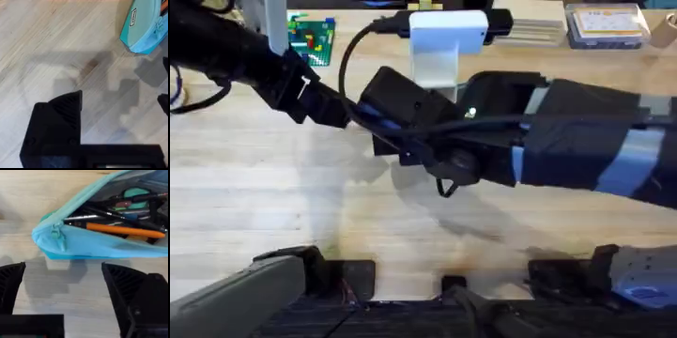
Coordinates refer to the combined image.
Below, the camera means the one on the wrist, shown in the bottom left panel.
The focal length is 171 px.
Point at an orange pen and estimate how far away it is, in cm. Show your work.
Pixel: (125, 230)
Endpoints: (87, 226), (164, 235)
Span in the image = √((164 − 87)² + (235 − 226)²) = 78 px
True span ≈ 11.3 cm
Distance from the camera = focal length × true span ÷ span in the image = 171 × 11.3 ÷ 78 = 24.8 cm
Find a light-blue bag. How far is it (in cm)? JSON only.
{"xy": [115, 240], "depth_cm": 20.5}
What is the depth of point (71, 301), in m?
0.30
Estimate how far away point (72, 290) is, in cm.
30.2
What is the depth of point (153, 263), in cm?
29.2
